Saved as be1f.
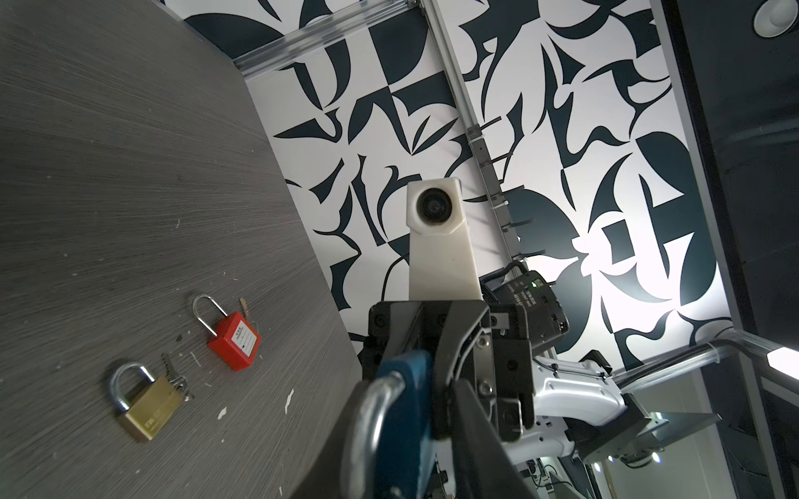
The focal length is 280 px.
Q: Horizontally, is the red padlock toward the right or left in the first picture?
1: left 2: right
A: 1
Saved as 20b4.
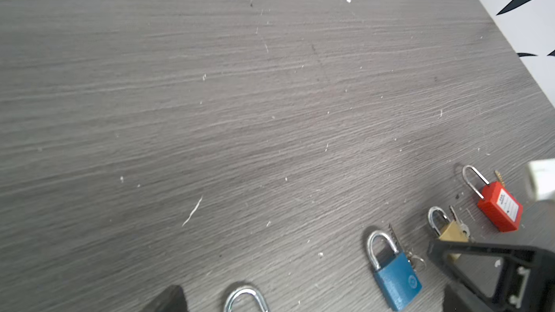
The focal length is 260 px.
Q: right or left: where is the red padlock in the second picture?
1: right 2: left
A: 1
